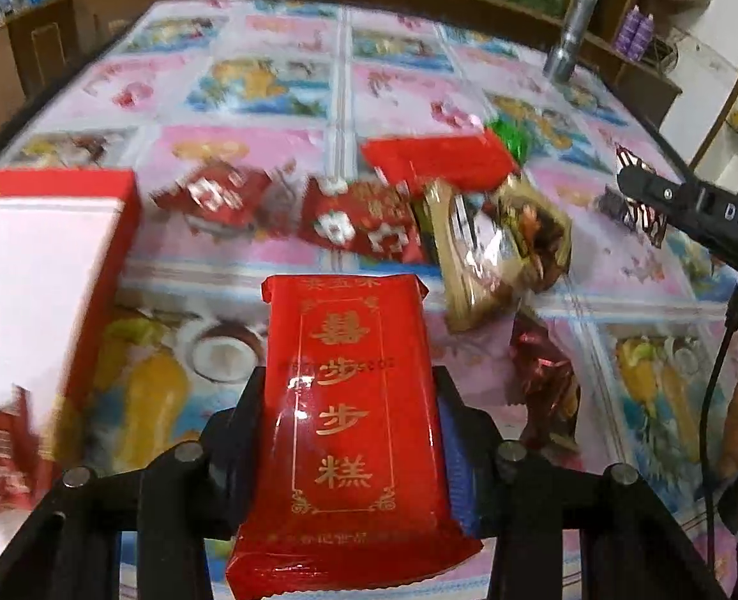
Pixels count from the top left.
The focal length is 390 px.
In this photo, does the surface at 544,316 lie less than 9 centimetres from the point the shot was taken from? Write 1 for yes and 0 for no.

0

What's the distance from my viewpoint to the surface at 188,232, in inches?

7.6 inches.

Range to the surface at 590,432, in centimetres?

16.6 centimetres.

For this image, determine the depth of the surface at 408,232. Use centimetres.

19.7 centimetres.

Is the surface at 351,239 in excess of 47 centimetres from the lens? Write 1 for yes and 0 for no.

0

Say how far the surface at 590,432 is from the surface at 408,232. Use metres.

0.139 metres.

